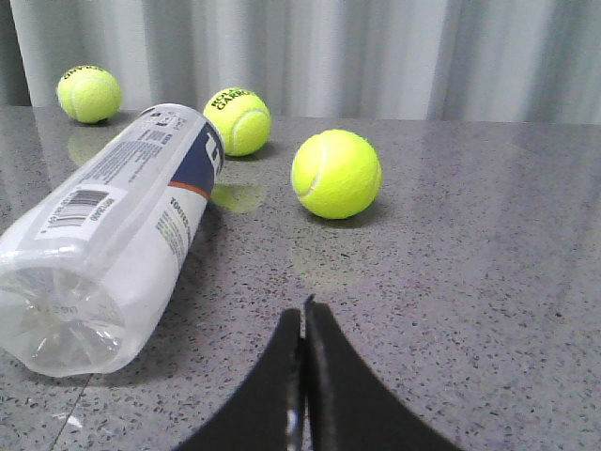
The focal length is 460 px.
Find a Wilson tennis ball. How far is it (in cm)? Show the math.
Pixel: (238, 113)
Endpoints: (224, 90), (257, 150)
Span in pixels = √((257 − 224)² + (150 − 90)²) = 68 px
True span ≈ 6.4 cm
Distance = focal length × true span / span in pixels = 460 × 6.4 / 68 = 43.3 cm
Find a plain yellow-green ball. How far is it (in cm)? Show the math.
Pixel: (336, 169)
Endpoints: (291, 174), (380, 174)
Span in pixels = 380 − 291 = 89 px
True span ≈ 6.5 cm
Distance = focal length × true span / span in pixels = 460 × 6.5 / 89 = 33.6 cm
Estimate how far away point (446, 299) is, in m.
0.266
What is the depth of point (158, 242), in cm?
21.0
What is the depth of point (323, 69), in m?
0.613
